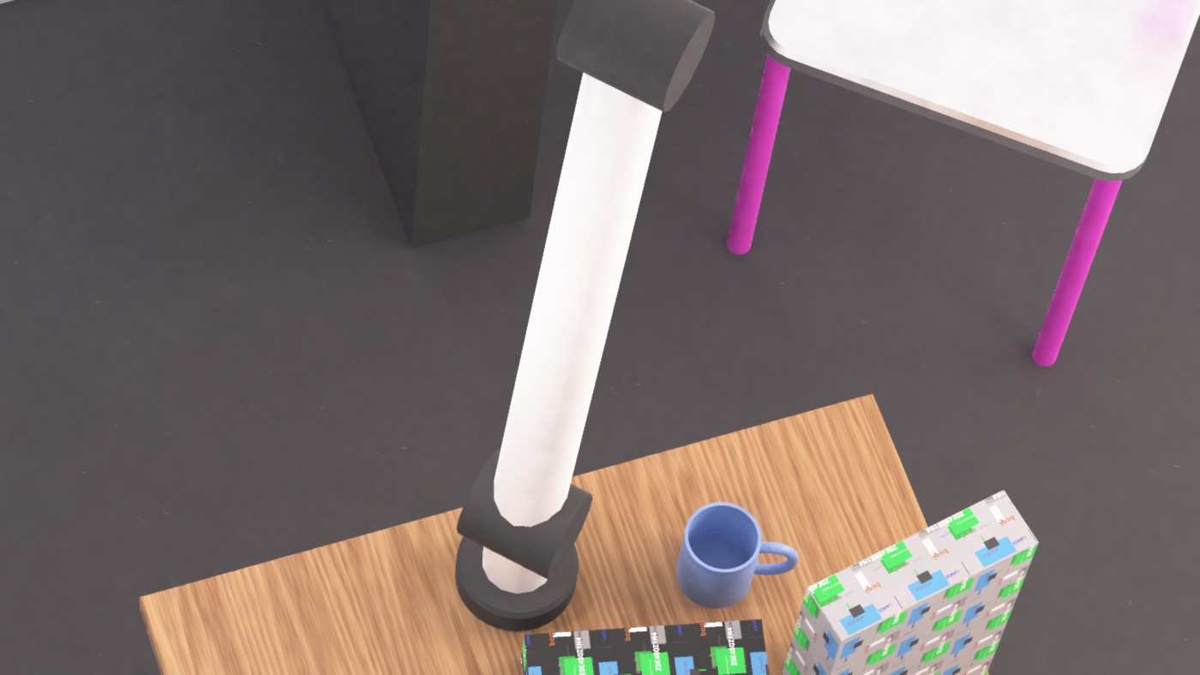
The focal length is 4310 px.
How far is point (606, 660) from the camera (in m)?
3.73
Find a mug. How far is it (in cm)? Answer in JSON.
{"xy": [725, 555], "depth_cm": 384.3}
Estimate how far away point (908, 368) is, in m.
4.99
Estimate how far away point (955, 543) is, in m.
3.54
